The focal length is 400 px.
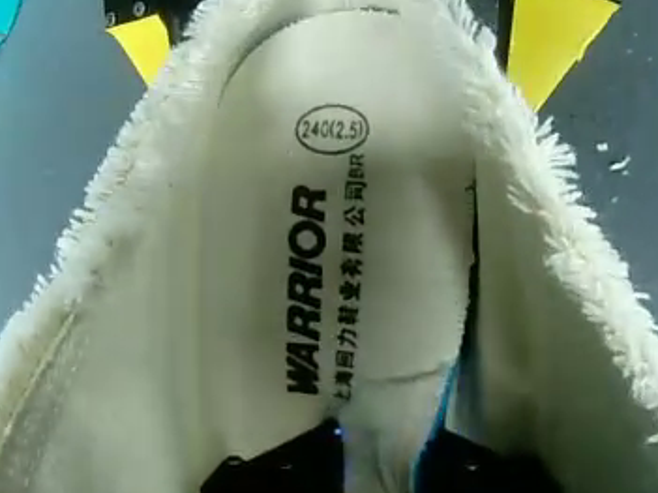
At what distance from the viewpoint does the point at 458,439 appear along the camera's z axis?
0.081 m

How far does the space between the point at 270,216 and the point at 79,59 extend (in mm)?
132

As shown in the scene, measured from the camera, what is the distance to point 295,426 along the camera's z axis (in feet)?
0.316

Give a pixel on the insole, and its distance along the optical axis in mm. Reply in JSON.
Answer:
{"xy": [332, 259], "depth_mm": 94}

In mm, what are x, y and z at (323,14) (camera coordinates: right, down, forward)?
(-3, -59, 88)

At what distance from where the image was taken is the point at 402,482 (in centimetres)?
8.5

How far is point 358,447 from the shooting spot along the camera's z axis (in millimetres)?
91

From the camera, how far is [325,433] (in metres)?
0.089

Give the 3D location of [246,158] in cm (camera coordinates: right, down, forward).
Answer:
(-2.1, -2.2, 9.6)

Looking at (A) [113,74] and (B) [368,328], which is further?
(A) [113,74]

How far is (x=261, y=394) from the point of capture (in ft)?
0.318

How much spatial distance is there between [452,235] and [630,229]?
5.8 centimetres

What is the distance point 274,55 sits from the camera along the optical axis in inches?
3.63

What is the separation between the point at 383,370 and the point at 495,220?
0.045m

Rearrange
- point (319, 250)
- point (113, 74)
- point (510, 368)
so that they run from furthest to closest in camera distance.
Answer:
point (113, 74), point (319, 250), point (510, 368)

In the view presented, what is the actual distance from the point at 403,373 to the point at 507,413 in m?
0.027

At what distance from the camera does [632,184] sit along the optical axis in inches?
3.53
